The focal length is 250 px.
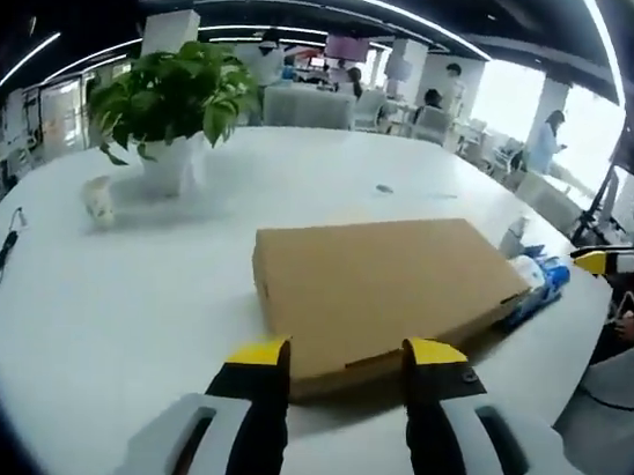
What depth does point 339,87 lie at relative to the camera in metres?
2.724

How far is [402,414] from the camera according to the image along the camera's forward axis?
18.4 cm

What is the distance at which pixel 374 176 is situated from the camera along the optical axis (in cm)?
63.7

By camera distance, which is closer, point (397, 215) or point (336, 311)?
point (336, 311)

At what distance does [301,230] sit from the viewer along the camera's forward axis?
26.0 cm

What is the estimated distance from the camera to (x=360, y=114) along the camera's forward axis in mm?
2646

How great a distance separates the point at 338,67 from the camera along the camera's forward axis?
2.858 metres

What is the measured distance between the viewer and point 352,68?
8.628ft

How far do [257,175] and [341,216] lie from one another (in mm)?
240

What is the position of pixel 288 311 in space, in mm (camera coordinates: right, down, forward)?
(-23, 57, 185)

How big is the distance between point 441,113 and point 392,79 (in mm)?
1259

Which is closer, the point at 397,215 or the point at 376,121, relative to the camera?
the point at 397,215

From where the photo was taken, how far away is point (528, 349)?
23.3 centimetres

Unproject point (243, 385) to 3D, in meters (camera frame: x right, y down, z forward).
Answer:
(-0.028, 0.053, 0.074)

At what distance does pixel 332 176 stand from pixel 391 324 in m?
0.472

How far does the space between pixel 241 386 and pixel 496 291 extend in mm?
258

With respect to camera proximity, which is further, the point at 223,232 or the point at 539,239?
the point at 539,239

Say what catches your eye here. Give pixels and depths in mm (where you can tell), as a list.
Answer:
- closed brown cardboard shoe box [382, 284]: 211 mm
- potted green plant [162, 90]: 287 mm
- white table [109, 304]
